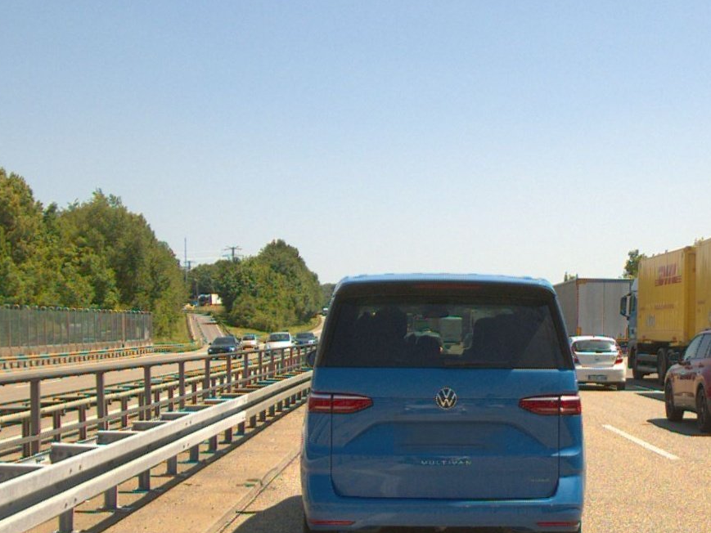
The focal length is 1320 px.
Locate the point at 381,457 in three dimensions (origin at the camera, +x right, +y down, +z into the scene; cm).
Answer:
(17, 115, 833)

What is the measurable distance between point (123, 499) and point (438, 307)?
3.74 m

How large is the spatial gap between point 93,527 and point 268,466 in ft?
15.8

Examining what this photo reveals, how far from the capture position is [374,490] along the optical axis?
27.2 feet

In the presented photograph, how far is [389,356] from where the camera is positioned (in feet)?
27.5

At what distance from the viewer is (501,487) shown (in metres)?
8.28

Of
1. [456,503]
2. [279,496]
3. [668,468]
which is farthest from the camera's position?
[668,468]

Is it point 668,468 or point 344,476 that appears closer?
point 344,476

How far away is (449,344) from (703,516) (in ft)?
11.3

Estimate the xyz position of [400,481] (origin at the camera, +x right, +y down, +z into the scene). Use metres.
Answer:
(0.28, 1.29, 8.29)

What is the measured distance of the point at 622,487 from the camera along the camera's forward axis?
13134 millimetres

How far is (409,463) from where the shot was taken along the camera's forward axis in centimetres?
831

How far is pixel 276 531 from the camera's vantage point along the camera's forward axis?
10.1 metres

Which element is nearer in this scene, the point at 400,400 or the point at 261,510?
the point at 400,400

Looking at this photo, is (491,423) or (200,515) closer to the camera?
(491,423)

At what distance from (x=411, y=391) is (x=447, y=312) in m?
0.55

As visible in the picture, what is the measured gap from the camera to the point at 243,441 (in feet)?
57.1

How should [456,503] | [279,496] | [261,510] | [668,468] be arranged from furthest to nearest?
[668,468] > [279,496] > [261,510] > [456,503]

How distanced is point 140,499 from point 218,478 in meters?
1.75

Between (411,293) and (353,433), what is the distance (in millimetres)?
932

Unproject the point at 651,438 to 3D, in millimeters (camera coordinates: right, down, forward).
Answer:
(4403, 2441, 19308)

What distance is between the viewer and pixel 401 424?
837 centimetres

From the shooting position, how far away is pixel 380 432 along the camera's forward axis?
8.37 metres
